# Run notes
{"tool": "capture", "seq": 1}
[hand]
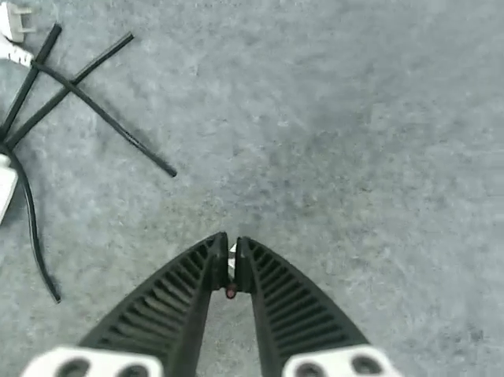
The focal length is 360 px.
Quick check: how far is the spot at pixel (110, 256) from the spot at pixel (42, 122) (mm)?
112mm
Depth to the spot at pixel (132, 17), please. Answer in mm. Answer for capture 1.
270mm
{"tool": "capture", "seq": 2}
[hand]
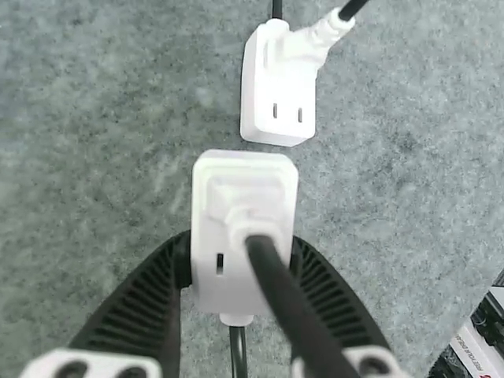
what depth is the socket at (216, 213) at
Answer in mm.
104mm
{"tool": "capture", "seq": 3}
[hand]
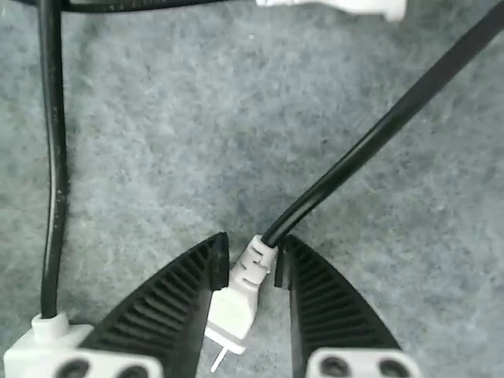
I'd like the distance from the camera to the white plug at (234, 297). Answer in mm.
134mm
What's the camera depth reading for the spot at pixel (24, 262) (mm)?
172mm
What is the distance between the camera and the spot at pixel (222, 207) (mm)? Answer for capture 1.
283mm
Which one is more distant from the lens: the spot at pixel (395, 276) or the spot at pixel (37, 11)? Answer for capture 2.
The spot at pixel (395, 276)
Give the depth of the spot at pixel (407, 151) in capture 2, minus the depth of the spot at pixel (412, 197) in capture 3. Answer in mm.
66mm
